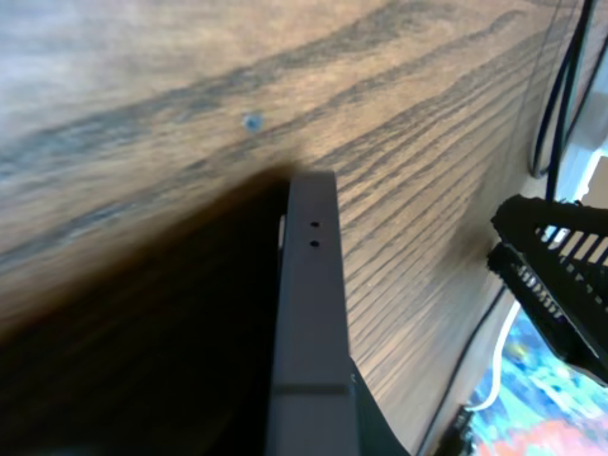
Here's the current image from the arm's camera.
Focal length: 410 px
**Question:** Which of these two is further from the camera: the spot at pixel (194, 378), the spot at pixel (419, 209)?
**Answer:** The spot at pixel (419, 209).

**Question:** How far into the scene is the spot at pixel (392, 88), counting from the camera? (Unit: cm) Roughly is fine.
**Answer:** 9cm.

**Question:** Find the distance between the spot at pixel (340, 99) and the camera. (Unit: cm) Roughly is fine.
**Answer:** 8cm.

**Question:** The spot at pixel (303, 115) vs the spot at pixel (459, 160): is the first one farther from the camera?
**Answer:** No.

**Question:** How far back from the lens is the spot at pixel (17, 118)? (Unit: cm) Roughly is fine.
**Answer:** 4cm.

**Question:** So how far is the spot at pixel (303, 115) from the spot at pixel (459, 160)? (Unit: cm) Roughly is fine.
**Answer:** 10cm.

